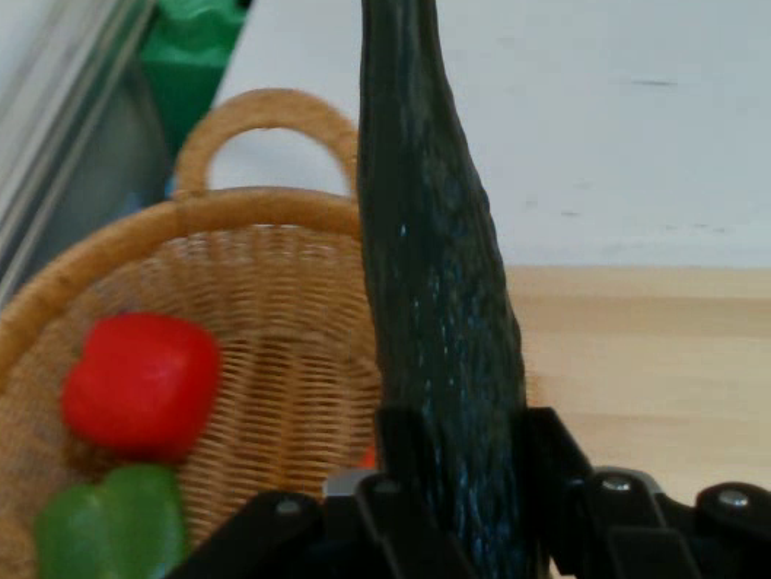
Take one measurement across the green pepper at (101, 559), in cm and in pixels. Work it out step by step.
Actual size ≈ 6.1 cm
Opposite edges: (39, 578), (186, 534)
Size in the image = √((186 - 39)² + (578 - 534)²) = 153 px
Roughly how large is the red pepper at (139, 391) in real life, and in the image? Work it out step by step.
Actual size ≈ 6.8 cm
Opposite edges: (113, 451), (173, 318)
Size in the image = √((173 - 113)² + (451 - 318)²) = 146 px
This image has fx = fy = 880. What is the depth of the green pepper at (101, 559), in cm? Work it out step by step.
Depth = focal length × actual size / size in the image = 880 × 6.1 / 153 = 35.1 cm
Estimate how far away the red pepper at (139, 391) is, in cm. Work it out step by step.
Depth = focal length × actual size / size in the image = 880 × 6.8 / 146 = 41.0 cm
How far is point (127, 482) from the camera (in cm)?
37.5
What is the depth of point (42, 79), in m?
0.68
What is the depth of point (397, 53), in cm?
18.5
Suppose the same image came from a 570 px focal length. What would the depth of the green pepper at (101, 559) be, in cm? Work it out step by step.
Depth = focal length × actual size / size in the image = 570 × 6.1 / 153 = 22.7 cm
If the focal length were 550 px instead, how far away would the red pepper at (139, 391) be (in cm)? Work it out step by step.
Depth = focal length × actual size / size in the image = 550 × 6.8 / 146 = 25.6 cm
